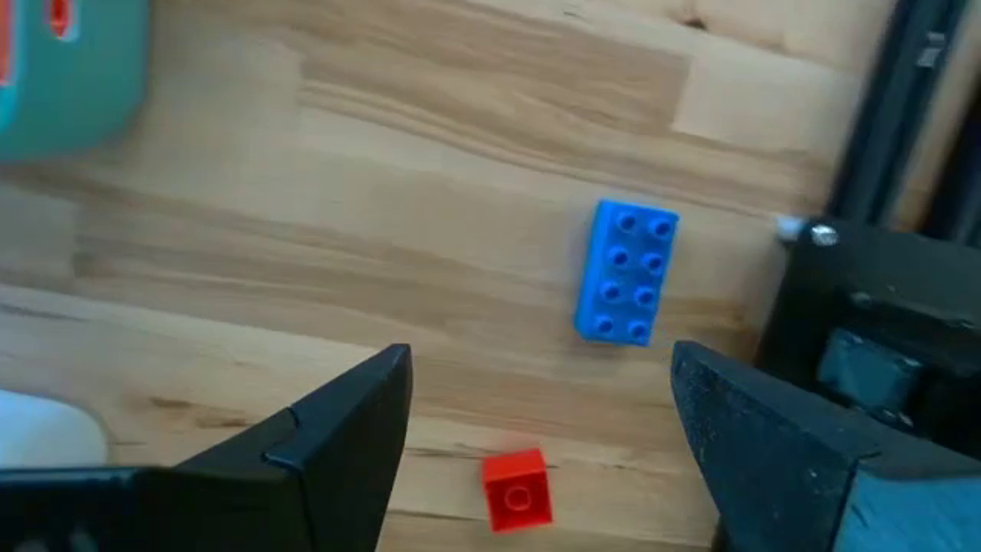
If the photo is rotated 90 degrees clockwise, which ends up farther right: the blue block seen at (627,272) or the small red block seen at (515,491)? The blue block.
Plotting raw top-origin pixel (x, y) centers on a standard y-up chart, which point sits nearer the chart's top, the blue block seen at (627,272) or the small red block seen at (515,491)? The small red block.
